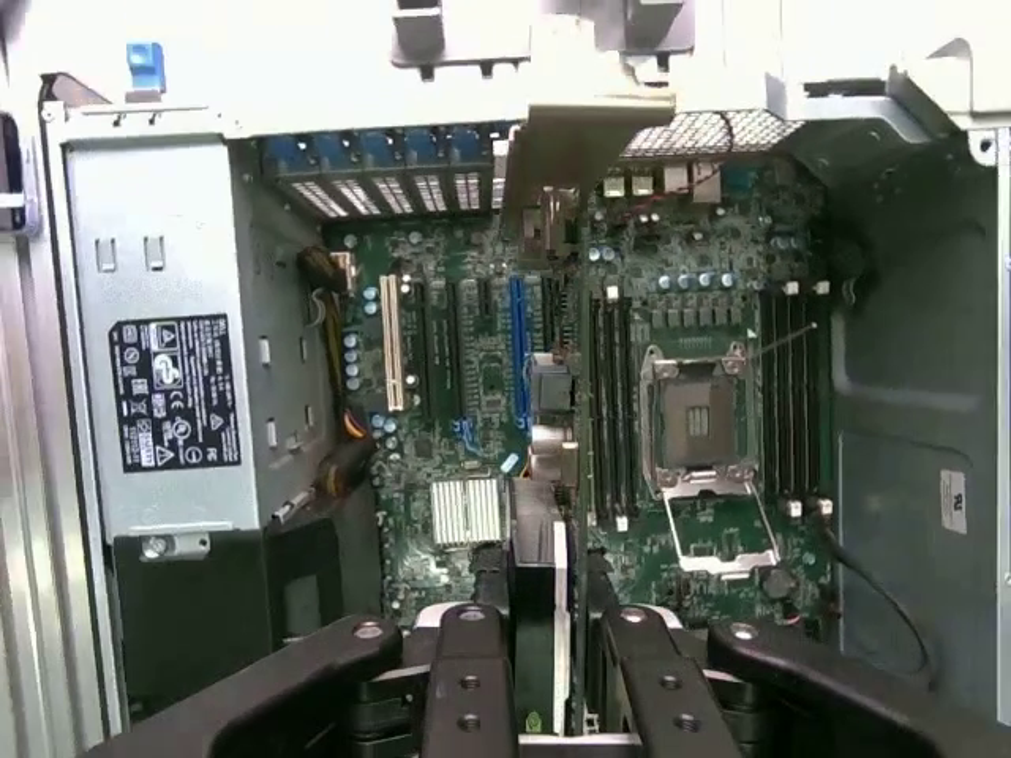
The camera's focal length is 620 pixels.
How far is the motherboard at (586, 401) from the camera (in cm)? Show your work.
True span ≈ 31.2 cm
Endpoints: (354, 413), (825, 389)
Span in pixels = √((825 − 354)² + (413 − 389)²) = 472 px
Depth = focal length × true span ÷ span in pixels = 620 × 31.2 ÷ 472 = 41.0 cm
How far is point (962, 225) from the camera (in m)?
0.284
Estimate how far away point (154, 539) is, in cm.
26.3
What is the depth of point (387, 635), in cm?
9.8
